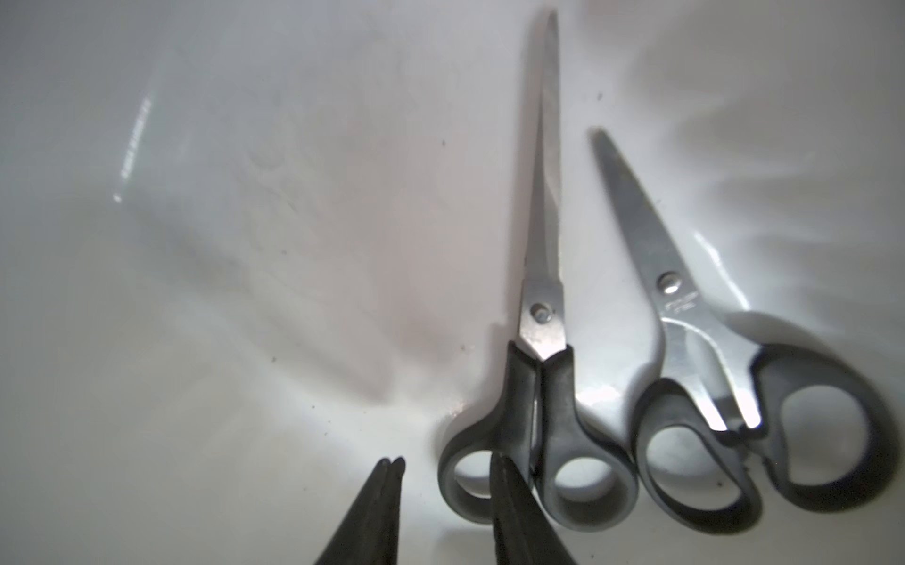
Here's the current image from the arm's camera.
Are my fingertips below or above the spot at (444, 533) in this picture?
Above.
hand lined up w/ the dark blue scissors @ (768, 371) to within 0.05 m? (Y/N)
N.
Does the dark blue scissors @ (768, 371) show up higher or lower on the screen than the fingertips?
Higher.
